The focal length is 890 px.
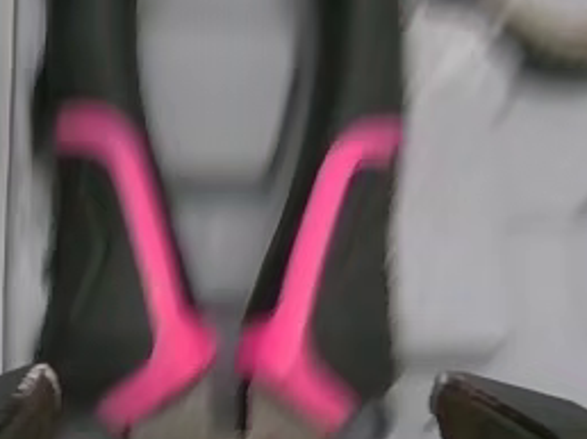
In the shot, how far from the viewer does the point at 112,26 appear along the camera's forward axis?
0.13 metres

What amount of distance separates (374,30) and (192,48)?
2.8cm

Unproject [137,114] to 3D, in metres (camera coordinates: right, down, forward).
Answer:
(-0.022, -0.014, 0.125)

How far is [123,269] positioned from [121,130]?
0.02 m

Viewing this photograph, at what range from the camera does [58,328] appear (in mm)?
116

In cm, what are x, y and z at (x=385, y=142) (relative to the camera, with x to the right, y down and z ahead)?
(1.3, -1.1, 13.1)

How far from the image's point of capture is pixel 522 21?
149 mm

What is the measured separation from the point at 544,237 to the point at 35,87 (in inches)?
3.16

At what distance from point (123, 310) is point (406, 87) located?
5.4cm

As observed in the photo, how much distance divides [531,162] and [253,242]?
1.79 inches

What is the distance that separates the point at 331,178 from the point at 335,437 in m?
0.04

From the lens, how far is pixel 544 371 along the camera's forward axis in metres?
0.14

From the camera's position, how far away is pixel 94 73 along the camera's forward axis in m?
0.12

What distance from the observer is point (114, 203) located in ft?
0.39

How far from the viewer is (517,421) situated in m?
0.09

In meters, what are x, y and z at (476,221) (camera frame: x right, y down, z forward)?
(0.027, 0.001, 0.138)

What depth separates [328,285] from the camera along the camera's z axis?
0.12 metres

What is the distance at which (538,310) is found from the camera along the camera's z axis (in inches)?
5.50
